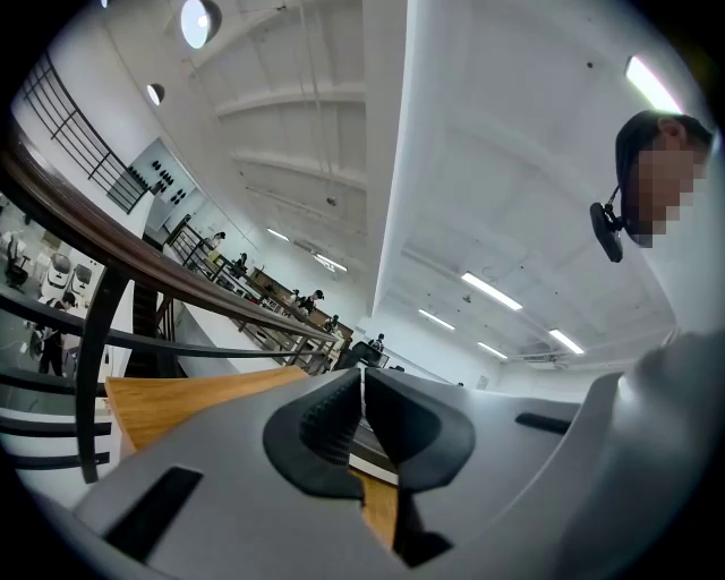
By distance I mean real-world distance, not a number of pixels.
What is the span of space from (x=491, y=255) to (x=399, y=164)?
8.582 feet

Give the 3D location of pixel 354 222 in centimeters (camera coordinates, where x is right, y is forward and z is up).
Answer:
(-10.7, 388.7, 148.8)

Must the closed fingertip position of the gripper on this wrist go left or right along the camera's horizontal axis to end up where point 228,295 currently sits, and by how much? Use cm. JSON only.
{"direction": "left", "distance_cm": 43.8}

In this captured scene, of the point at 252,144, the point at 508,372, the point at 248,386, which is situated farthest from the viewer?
the point at 508,372

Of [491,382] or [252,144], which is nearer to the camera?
[252,144]

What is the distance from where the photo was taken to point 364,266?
5233 mm

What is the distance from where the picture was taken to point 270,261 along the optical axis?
226.90 inches

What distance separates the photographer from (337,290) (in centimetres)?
568.1

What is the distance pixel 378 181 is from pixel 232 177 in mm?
5813

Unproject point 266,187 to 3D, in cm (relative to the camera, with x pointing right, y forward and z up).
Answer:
(-271.3, 432.2, 291.7)

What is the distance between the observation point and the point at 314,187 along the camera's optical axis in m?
3.45

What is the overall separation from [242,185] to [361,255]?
4.71m

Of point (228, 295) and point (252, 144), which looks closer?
point (228, 295)

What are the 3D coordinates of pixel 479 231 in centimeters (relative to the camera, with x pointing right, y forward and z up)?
(196.8, 238.3, 88.2)

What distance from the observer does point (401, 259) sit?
4.12 metres

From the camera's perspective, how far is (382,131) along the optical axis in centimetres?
79.1

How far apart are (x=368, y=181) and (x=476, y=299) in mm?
3940

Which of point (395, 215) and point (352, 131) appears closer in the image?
point (395, 215)

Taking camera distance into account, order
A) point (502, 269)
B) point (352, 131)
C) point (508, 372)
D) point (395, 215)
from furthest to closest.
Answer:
point (508, 372), point (502, 269), point (352, 131), point (395, 215)

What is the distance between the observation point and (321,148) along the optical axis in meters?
2.61

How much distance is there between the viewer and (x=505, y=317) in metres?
3.54

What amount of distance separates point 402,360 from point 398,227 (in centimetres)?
433.9

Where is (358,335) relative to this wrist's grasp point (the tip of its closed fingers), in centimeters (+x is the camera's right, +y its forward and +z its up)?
(-1.0, 519.0, -153.4)

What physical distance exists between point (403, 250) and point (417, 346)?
3.22 m

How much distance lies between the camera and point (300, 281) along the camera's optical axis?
5.69 meters

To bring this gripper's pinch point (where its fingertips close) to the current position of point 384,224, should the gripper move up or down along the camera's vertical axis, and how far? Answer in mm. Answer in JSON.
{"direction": "up", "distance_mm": 613}

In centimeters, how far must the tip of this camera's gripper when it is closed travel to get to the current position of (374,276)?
256.8
